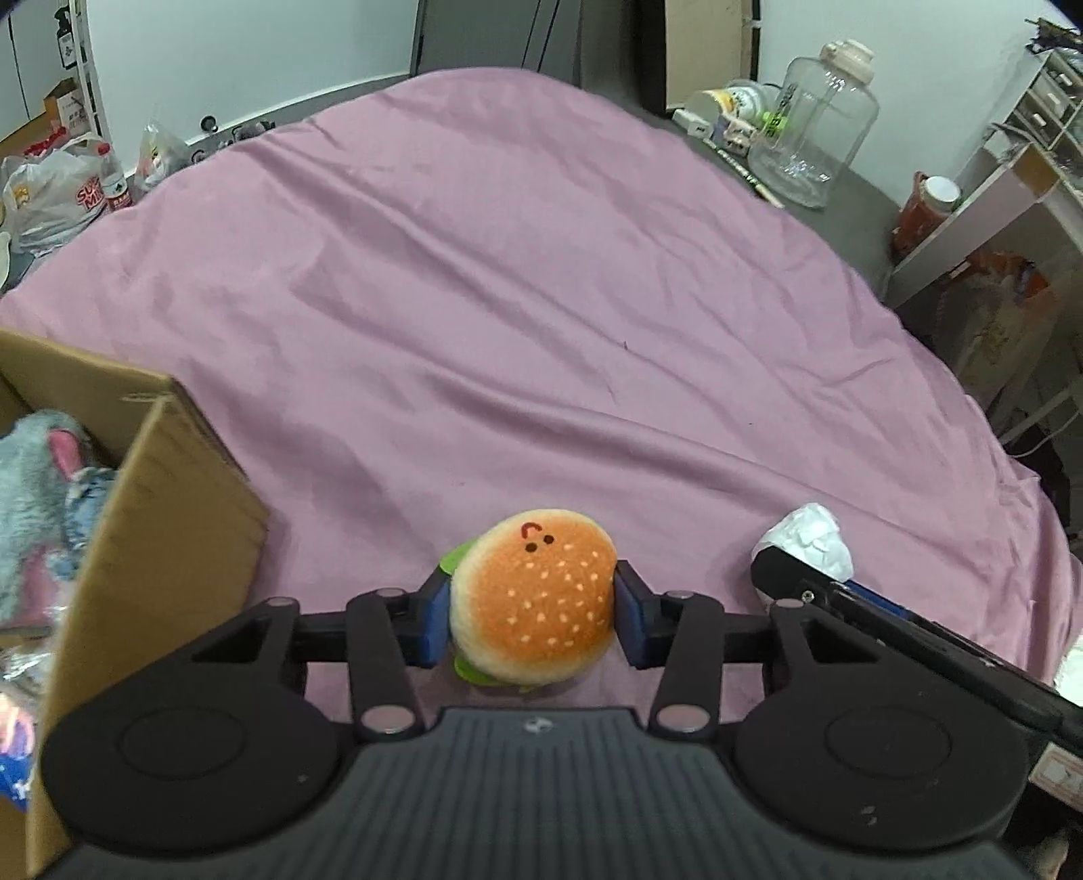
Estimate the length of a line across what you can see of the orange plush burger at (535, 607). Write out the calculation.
Actual size ≈ 4.7 cm
Edge pixels: (522, 512), (547, 685)
Apparent size = √((547 − 522)² + (685 − 512)²) = 175 px
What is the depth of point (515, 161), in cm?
31.2
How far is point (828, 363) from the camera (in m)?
0.281
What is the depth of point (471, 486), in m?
0.195
